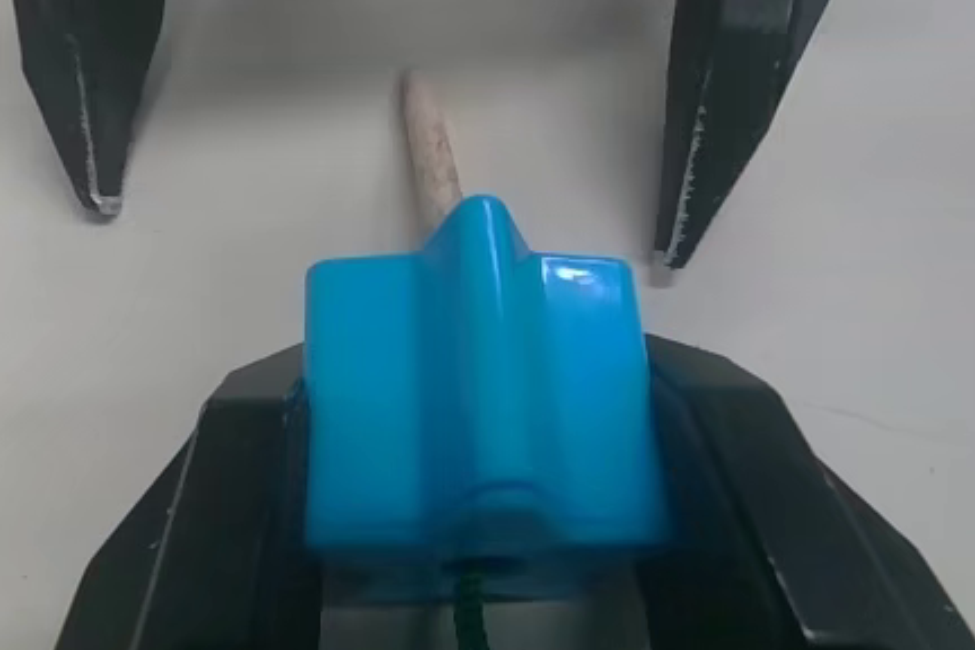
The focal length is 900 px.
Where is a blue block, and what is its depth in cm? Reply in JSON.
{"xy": [475, 366], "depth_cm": 7.2}
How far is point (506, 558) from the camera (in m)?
0.076
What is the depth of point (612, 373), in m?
0.076
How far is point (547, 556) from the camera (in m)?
0.075
